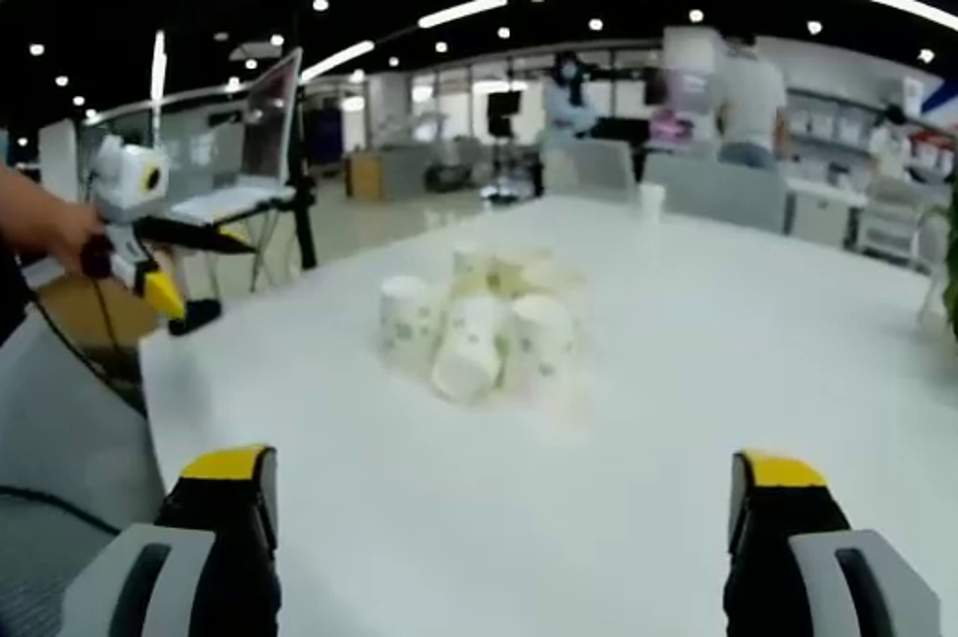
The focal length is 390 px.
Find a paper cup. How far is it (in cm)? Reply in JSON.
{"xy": [466, 373], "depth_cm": 32.5}
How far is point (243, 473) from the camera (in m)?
0.074
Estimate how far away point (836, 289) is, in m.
0.533
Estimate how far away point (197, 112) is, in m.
3.944
